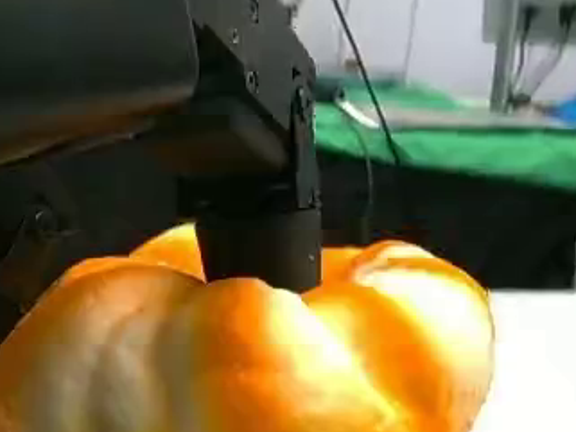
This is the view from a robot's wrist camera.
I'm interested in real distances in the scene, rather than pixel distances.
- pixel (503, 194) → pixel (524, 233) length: 59 mm
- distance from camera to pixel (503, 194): 860 mm
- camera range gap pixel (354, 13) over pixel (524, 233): 1152 mm
